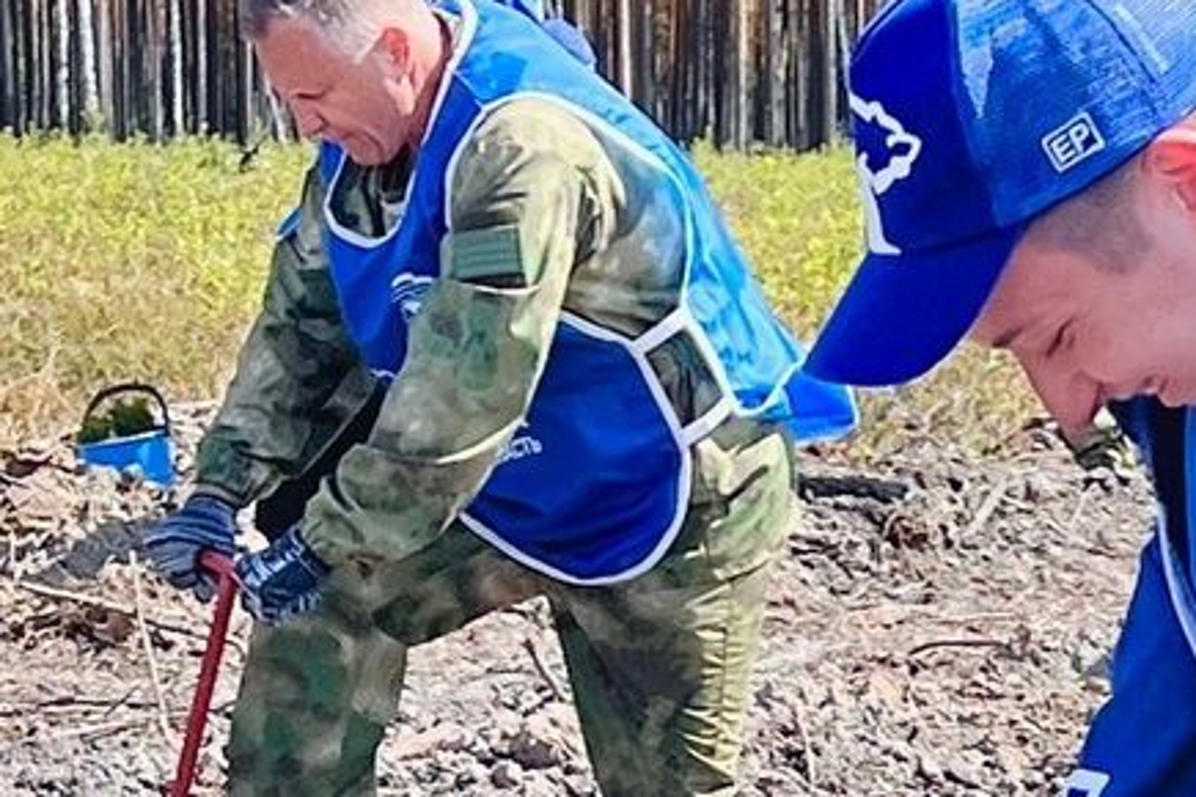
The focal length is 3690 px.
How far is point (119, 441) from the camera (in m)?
5.676
